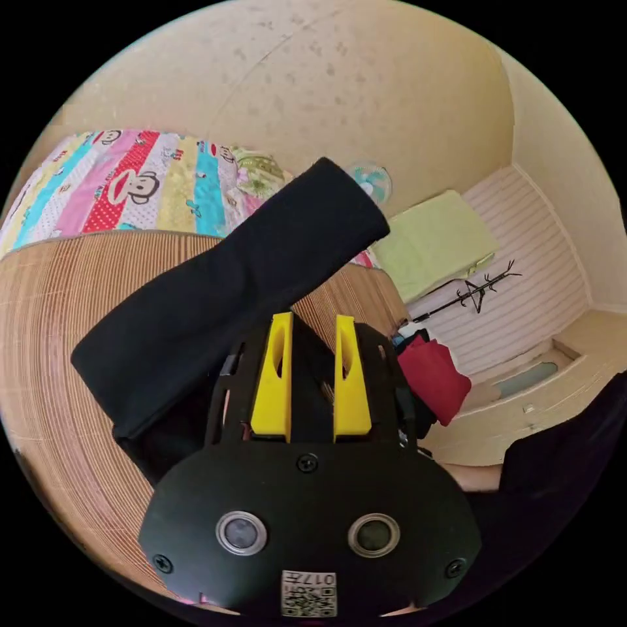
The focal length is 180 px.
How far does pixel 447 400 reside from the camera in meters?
0.559

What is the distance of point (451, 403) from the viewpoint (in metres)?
0.557

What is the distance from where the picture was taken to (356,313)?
79.5cm

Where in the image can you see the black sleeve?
(215, 294)

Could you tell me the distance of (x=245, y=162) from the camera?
0.698 m
